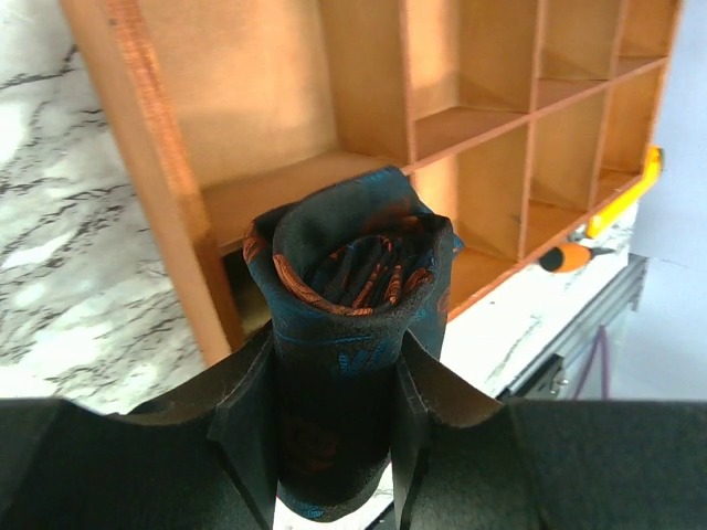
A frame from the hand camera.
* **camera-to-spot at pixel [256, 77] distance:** 16.0 cm.
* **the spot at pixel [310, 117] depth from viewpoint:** 18.1 cm.
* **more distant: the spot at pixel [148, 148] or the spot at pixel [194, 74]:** The spot at pixel [194, 74].
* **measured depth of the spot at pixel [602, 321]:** 54.8 cm.
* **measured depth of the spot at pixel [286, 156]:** 17.9 cm.
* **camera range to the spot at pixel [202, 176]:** 15.9 cm.
